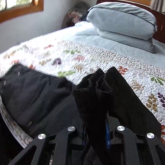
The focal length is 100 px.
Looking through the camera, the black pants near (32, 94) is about 322 mm away.
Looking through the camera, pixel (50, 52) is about 664 mm away.
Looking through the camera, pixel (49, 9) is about 1350 mm away.
